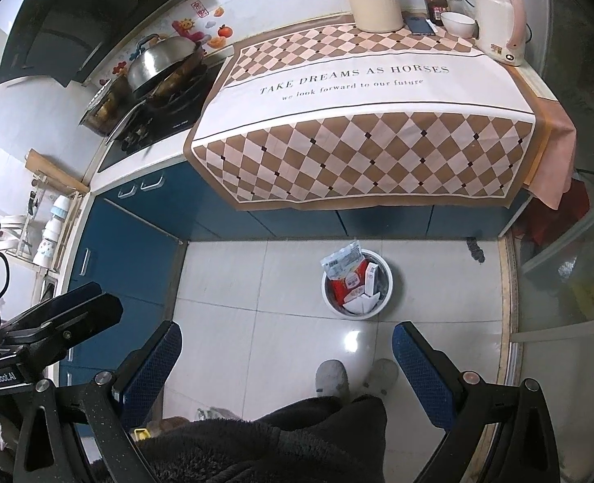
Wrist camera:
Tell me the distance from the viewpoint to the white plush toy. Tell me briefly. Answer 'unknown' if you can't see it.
unknown
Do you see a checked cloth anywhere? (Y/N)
Y
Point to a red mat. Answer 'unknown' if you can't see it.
unknown
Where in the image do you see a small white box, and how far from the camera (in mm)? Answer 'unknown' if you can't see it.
(x=371, y=278), 900 mm
